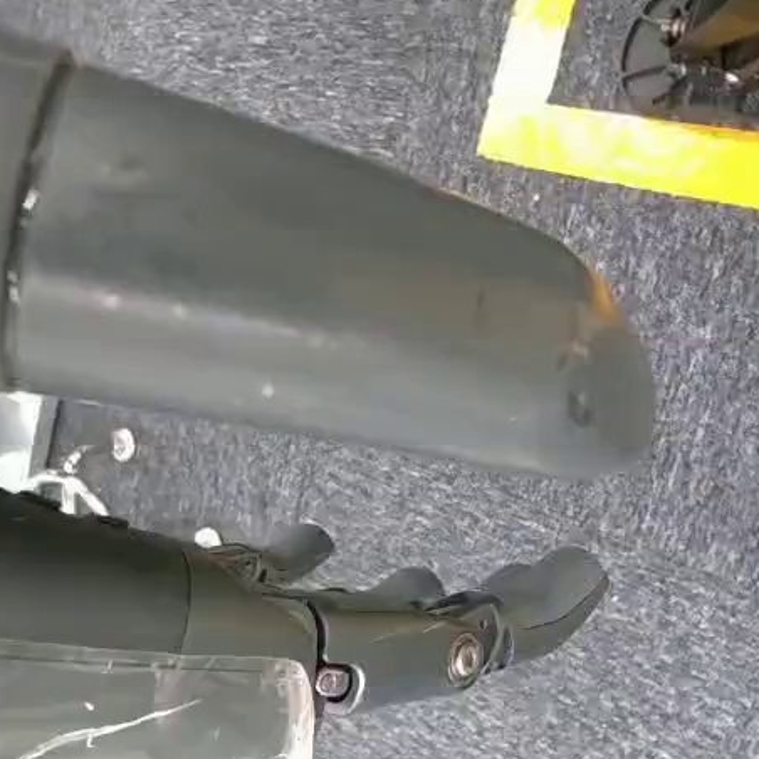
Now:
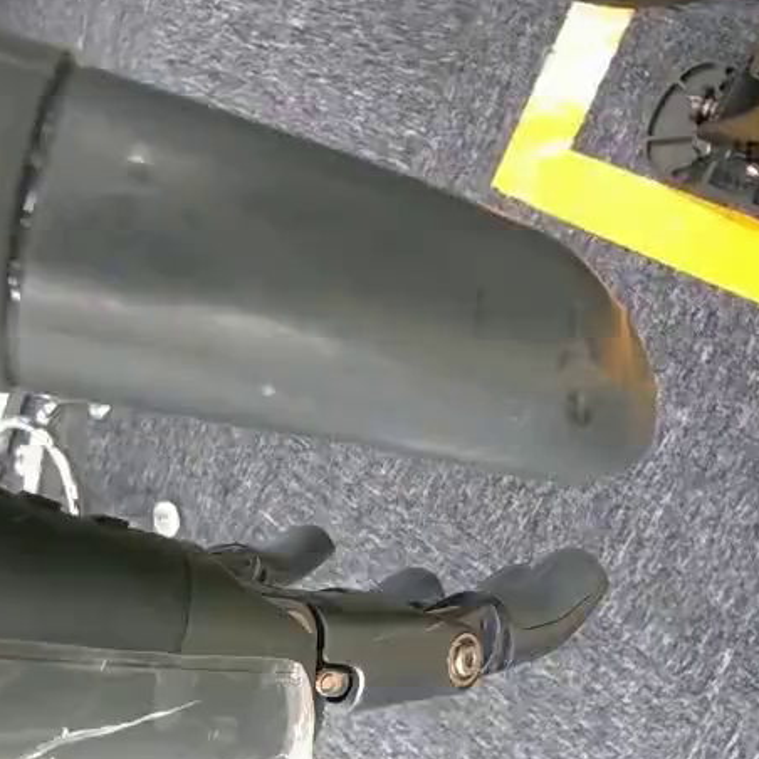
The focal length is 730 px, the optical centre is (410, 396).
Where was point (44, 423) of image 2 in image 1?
[73, 473]
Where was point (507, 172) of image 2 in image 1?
[490, 137]
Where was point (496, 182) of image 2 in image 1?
[481, 149]
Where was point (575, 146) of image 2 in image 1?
[551, 100]
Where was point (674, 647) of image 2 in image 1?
[741, 562]
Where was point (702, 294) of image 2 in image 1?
[703, 213]
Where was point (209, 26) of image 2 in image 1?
[173, 60]
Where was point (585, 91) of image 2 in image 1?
[552, 45]
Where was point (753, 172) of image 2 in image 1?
[732, 79]
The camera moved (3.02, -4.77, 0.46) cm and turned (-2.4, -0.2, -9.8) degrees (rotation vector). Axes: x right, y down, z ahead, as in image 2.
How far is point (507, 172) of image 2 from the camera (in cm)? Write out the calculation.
In image 1: (490, 137)
Lens distortion: small
Corrected for the turn = (490, 137) rotated by (2.4, 0.2, 9.8) degrees = (540, 120)
Disparity in y = 120 - 172 = -52 px
Pixels from centre = 120 - 396 = -276 px
Depth = (focal length * move down - pixels from centre * move ahead) / disparity = (730 * (-4.77) - (-276) * 0.46) / (-52) = (-3482.1 - (-126.96)) / (-52) = -3355.14 / (-52) = 64.5 cm
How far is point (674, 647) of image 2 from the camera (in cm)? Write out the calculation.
In image 1: (741, 562)
Lens distortion: small
Corrected for the turn = (741, 562) rotated by (2.4, 0.2, 9.8) degrees = (710, 584)
Disparity in y = 584 - 647 = -63 px
Pixels from centre = 584 - 396 = 188 px
Depth = (focal length * move down - pixels from centre * move ahead) / disparity = (730 * (-4.77) - 188 * 0.46) / (-63) = (-3482.1 - 86.48) / (-63) = -3568.58 / (-63) = 56.6 cm
